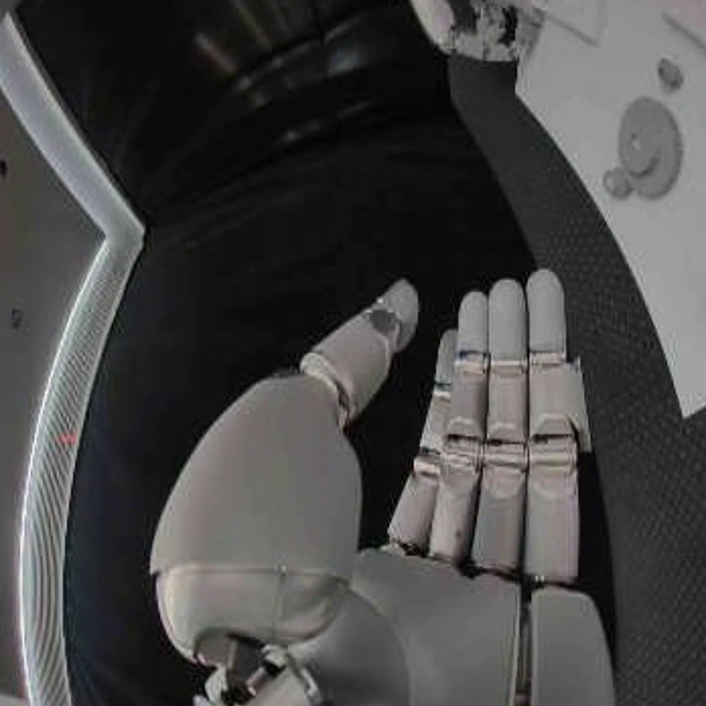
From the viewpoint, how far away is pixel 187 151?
1.299m

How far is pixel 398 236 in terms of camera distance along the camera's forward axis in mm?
853

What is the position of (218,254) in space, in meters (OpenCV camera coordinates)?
(-0.612, -0.368, 1.163)

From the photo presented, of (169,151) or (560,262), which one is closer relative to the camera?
(560,262)

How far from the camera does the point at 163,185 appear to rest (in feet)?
4.713

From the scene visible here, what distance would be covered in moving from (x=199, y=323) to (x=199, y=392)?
26.1cm

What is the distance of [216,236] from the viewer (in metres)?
1.246

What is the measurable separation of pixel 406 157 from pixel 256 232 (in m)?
0.675

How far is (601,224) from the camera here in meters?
0.192

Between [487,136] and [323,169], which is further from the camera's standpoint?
[323,169]

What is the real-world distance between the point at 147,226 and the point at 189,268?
87.1 cm

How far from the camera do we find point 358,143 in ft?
3.970

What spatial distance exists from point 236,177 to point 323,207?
2.661 ft

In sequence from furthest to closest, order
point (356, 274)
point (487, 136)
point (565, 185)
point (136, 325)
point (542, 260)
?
point (136, 325) > point (356, 274) > point (487, 136) > point (542, 260) > point (565, 185)

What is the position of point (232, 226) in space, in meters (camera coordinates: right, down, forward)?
(-0.581, -0.498, 1.233)

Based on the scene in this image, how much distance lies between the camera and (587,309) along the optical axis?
0.237 meters

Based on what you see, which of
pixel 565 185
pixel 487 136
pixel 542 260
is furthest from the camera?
pixel 487 136

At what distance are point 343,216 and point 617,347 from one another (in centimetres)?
93.6

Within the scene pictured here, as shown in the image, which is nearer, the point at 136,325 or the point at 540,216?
the point at 540,216

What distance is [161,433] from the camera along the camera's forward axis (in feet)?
2.689

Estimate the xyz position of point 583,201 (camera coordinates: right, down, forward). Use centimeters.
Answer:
(23.9, -13.8, 21.7)

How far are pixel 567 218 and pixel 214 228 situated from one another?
1466 mm

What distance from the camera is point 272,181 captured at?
1298 millimetres
